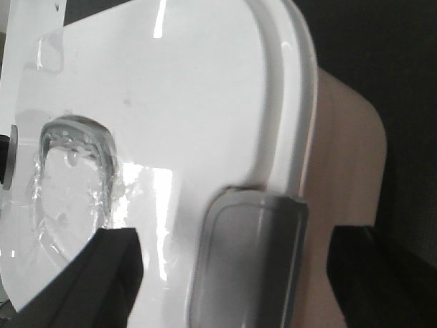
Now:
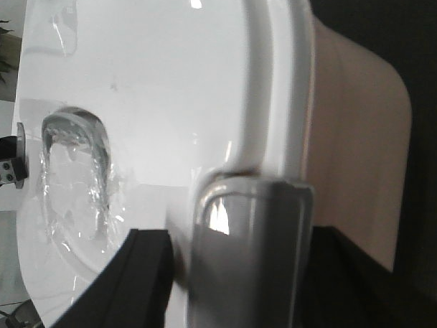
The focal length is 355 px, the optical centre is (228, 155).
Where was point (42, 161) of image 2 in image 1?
[37, 164]
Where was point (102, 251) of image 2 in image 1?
hidden
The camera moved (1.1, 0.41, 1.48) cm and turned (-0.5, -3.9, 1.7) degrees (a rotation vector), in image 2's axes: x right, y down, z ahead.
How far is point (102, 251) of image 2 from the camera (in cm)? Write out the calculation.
In image 1: hidden, so can't triangulate
Estimated depth ≈ 15.8 cm
